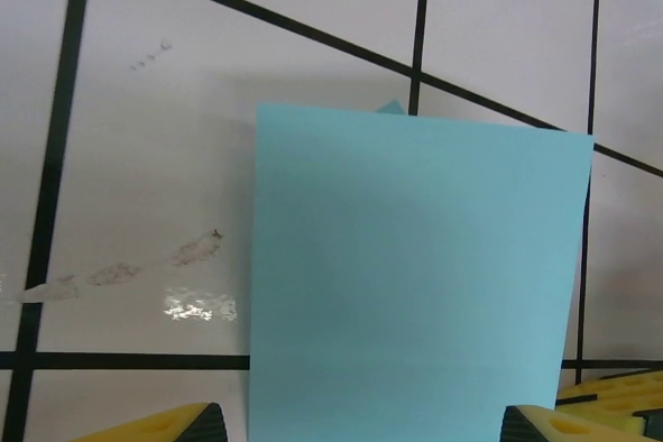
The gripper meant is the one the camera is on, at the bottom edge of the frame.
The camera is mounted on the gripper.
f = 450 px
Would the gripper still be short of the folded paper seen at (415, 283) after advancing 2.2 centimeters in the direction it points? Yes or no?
yes

